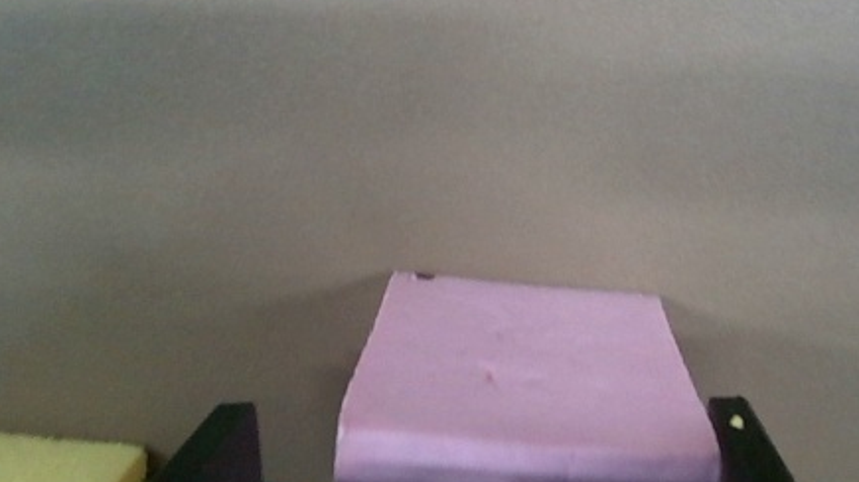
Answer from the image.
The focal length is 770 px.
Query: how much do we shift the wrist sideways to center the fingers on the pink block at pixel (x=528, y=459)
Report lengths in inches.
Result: 0.4 in right
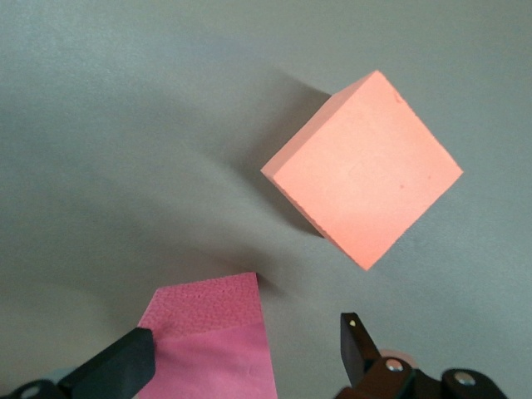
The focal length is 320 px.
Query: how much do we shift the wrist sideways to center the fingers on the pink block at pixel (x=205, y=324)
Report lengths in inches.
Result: 0.7 in left
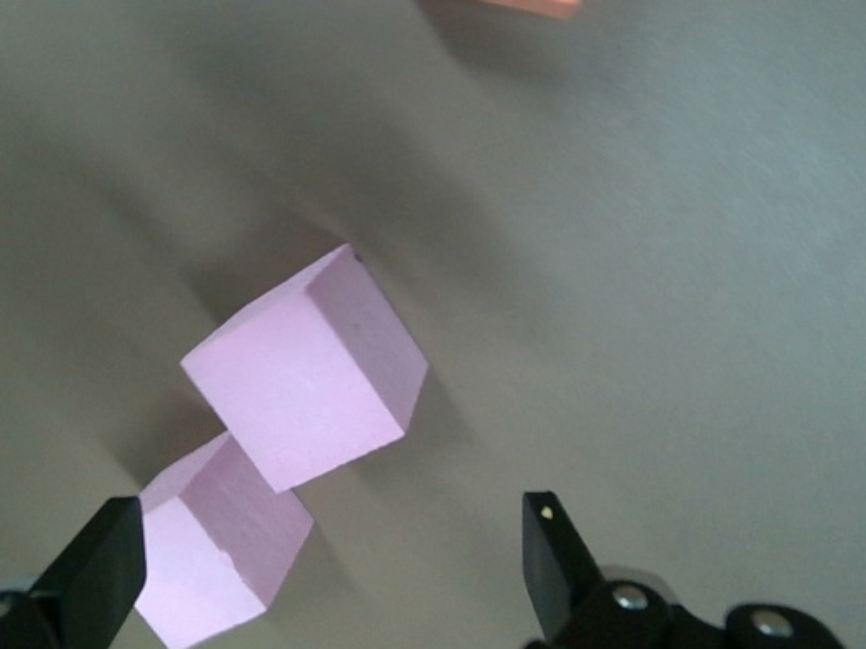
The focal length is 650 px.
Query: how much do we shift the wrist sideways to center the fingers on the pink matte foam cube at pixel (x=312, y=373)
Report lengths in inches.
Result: 0.4 in left
